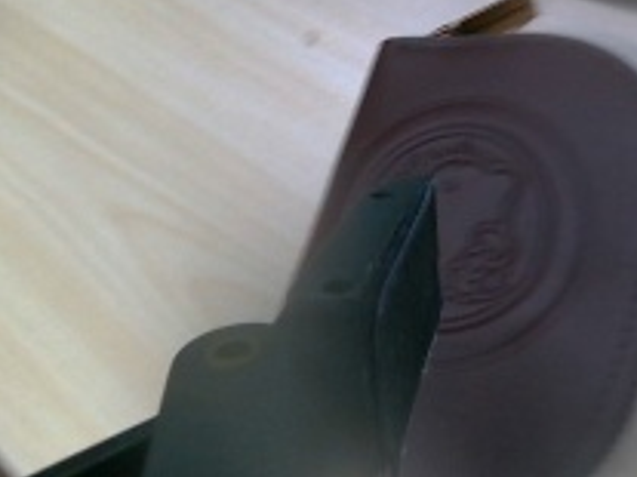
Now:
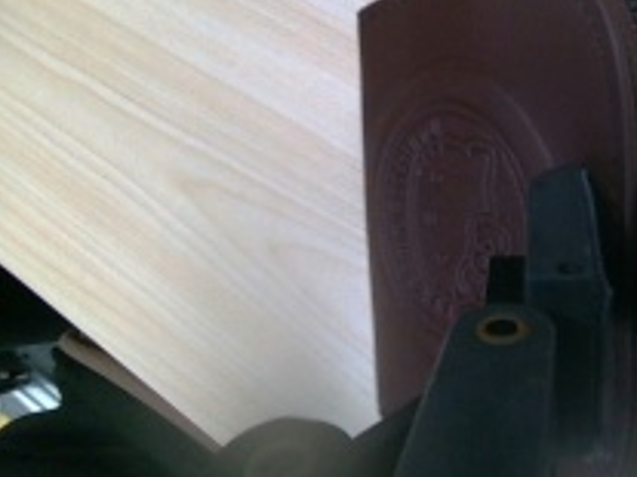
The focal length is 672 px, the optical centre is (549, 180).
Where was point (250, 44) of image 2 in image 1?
[232, 95]
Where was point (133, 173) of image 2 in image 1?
[63, 203]
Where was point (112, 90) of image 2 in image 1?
[73, 125]
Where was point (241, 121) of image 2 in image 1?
[200, 160]
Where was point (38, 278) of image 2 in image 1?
out of view
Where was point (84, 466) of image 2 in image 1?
out of view
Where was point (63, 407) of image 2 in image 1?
out of view
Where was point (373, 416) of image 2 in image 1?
hidden
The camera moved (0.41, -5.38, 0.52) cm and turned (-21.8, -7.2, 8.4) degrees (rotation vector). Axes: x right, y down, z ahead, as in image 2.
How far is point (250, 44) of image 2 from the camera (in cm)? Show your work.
In image 1: (232, 95)
Lens distortion: small
With the camera's turn undone = (232, 95) rotated by (21.8, 7.2, -8.4) degrees = (272, -131)
Shift in y = -131 − 44 = -175 px
Pixels from centre = -131 − 180 = -311 px
Depth = (focal length × move down − pixels from centre × move ahead) / shift = (672 × (-5.38) − (-311) × 0.52) / (-175) = (-3615.36 − (-161.72)) / (-175) = -3453.64 / (-175) = 19.7 cm
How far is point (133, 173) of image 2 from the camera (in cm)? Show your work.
In image 1: (63, 203)
Lens distortion: small
With the camera's turn undone = (63, 203) rotated by (21.8, 7.2, -8.4) degrees = (155, 12)
Shift in y = 12 − 173 = -161 px
Pixels from centre = 12 − 180 = -168 px
Depth = (focal length × move down − pixels from centre × move ahead) / shift = (672 × (-5.38) − (-168) × 0.52) / (-161) = (-3615.36 − (-87.36)) / (-161) = -3528 / (-161) = 21.9 cm
